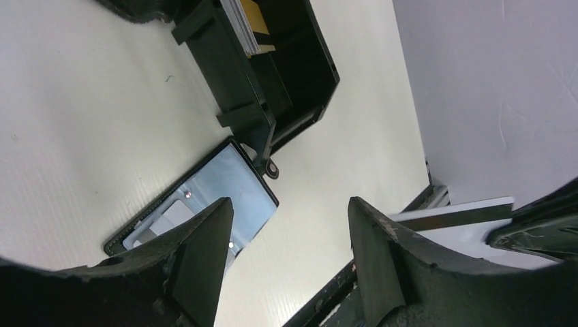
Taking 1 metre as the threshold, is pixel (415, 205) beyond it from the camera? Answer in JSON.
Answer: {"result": false}
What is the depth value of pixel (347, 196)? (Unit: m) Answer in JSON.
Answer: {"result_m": 0.456}
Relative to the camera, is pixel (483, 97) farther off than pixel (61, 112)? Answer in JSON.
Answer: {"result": true}
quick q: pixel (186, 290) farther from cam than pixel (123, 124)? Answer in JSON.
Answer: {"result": false}
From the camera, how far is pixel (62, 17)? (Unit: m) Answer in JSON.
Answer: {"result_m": 0.224}
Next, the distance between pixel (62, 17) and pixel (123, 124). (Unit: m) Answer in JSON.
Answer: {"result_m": 0.089}
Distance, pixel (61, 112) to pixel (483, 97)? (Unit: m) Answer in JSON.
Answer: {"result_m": 0.696}
